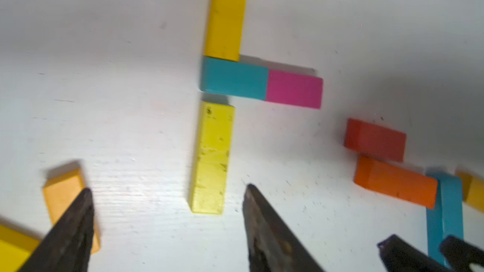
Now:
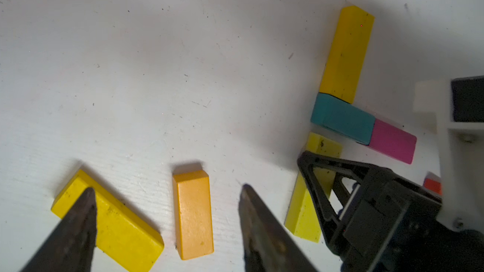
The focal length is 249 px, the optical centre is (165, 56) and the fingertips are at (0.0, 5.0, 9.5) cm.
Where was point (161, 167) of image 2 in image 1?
[32, 174]
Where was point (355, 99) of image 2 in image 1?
[243, 55]
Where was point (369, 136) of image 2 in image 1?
[265, 91]
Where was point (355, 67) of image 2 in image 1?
[235, 20]
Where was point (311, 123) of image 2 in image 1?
[200, 91]
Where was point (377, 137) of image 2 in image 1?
[275, 89]
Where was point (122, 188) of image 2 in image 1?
out of view
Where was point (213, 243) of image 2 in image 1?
[101, 239]
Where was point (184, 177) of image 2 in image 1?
[55, 181]
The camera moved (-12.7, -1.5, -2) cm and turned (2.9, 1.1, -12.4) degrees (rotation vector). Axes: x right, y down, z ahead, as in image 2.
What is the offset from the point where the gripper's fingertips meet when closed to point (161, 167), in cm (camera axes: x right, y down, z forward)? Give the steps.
Match in image 1: (32, 174)
Lens distortion: small
Corrected for the turn = (32, 174) rotated by (-2.9, -1.1, 12.4) degrees = (-2, 158)
Parallax in x = -2 - 161 = -163 px
Pixels from centre = -2 - 165 = -167 px
Depth = (focal length * move right - pixels from centre * move ahead) / parallax = (249 * (-12.7) - (-167) * (-2)) / (-163) = (-3162.3 - 334) / (-163) = -3496.3 / (-163) = 21.4 cm
Right of the camera: about -0.3 cm
Down from the camera: about 8.9 cm
Offset = (right, down, depth) - fingertips = (-0.3, 8.9, 21.4) - (0.0, 5.0, 9.5) = (-0.3, 3.9, 11.9) cm
If I closed now, would that point be between the fingertips? no
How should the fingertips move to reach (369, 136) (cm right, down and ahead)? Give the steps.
Match in image 1: (265, 91)
Lens distortion: small
Corrected for the turn = (265, 91) rotated by (-2.9, -1.1, 12.4) degrees = (249, 124)
Parallax in x = 249 - 369 = -120 px
Pixels from centre = 249 - 165 = 84 px
Depth = (focal length * move right - pixels from centre * move ahead) / parallax = (249 * (-12.7) - 84 * (-2)) / (-120) = (-3162.3 - (-168)) / (-120) = -2994.3 / (-120) = 25.0 cm
Right of the camera: about 20.6 cm
Down from the camera: about 7.6 cm
Offset = (right, down, depth) - fingertips = (20.6, 7.6, 25.0) - (0.0, 5.0, 9.5) = (20.6, 2.6, 15.5) cm
If I closed now, would that point be between the fingertips? no
